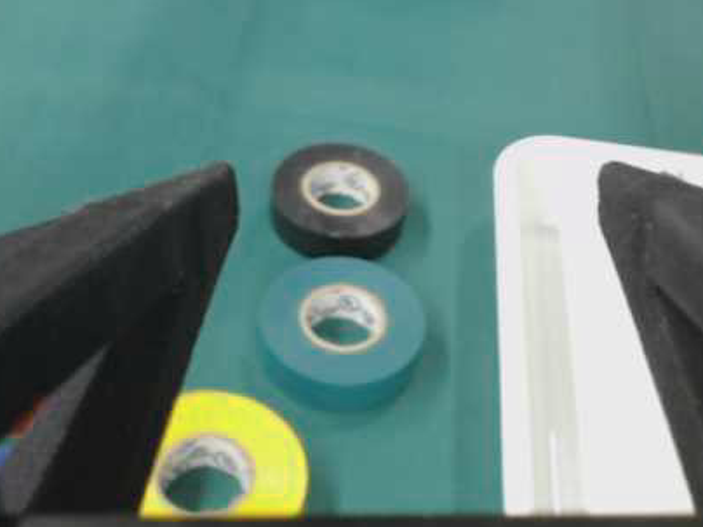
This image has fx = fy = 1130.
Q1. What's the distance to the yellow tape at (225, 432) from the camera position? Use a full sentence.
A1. The estimated depth of the yellow tape at (225, 432) from the camera is 421 mm.

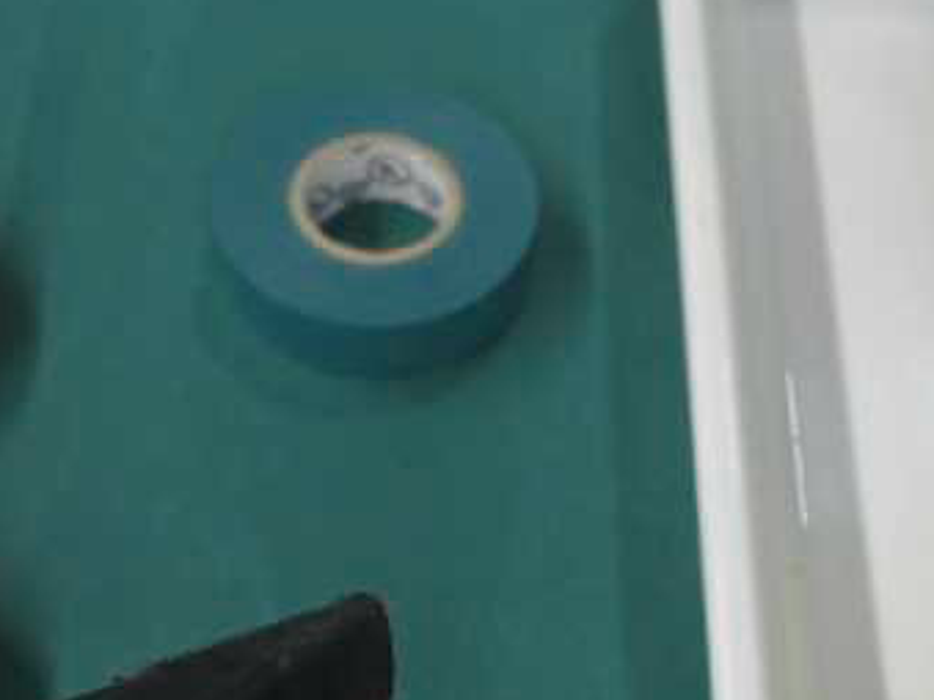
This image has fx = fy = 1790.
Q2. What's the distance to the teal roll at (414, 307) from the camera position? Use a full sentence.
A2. The estimated depth of the teal roll at (414, 307) from the camera is 373 mm.

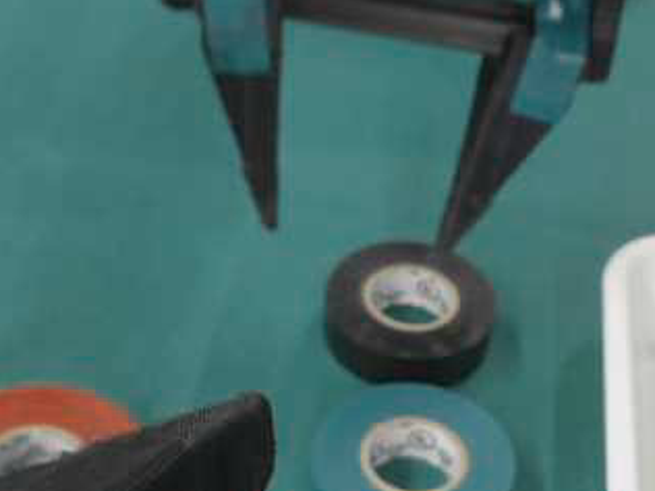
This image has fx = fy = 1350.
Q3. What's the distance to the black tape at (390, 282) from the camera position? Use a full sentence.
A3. The estimated depth of the black tape at (390, 282) from the camera is 510 mm.

